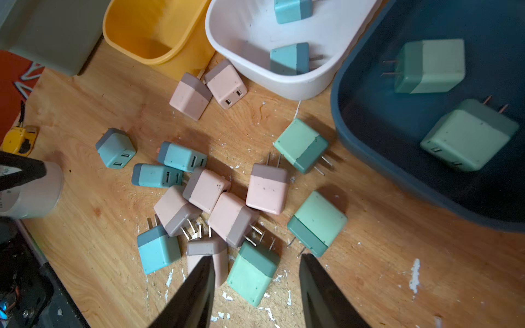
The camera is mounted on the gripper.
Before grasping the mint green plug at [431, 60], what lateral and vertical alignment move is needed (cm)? right: 16.1, up: 8.8
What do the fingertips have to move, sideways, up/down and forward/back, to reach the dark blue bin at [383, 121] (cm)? right: 13.5, up: 3.4, forward: 13.2
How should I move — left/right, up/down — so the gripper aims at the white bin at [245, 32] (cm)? left: 1.9, up: 12.2
